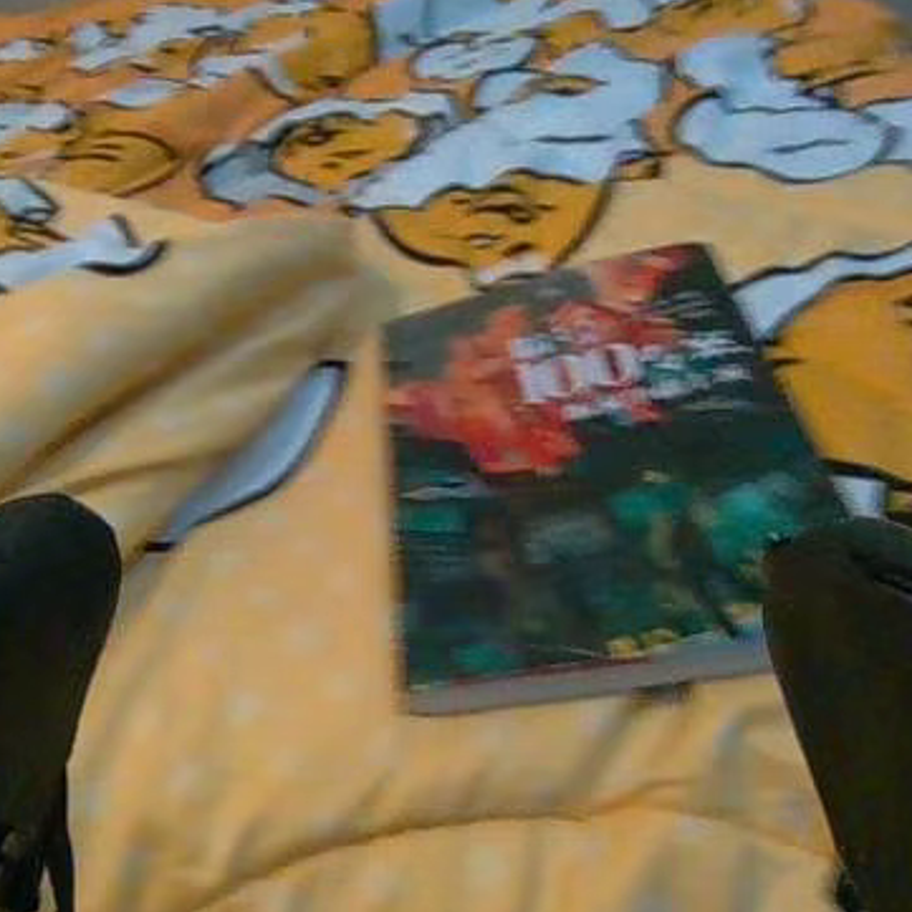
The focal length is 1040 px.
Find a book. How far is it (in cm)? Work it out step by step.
Position in the image: (589, 471)
Edges: (392, 509), (806, 441)
Apparent size = sqrt((806 - 392)^2 + (509 - 441)^2) = 420 px
Real size ≈ 14.0 cm
Distance from the camera = focal length * real size / apparent size = 1040 * 14.0 / 420 = 34.7 cm
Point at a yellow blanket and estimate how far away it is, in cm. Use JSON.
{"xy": [301, 837], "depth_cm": 29.6}
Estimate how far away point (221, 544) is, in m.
0.377
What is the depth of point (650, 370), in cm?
38.3
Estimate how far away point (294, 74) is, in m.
0.821
